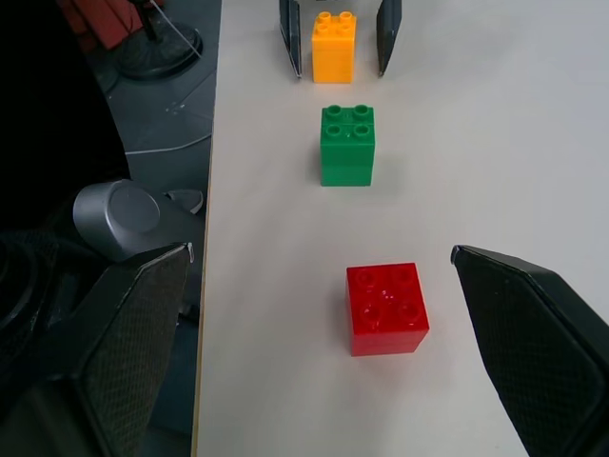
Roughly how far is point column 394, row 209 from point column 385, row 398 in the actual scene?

0.107 meters

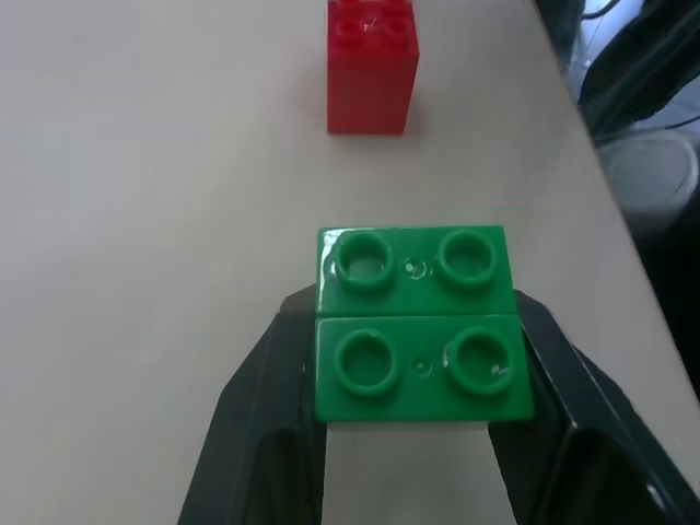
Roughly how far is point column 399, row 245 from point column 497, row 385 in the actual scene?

0.028 meters

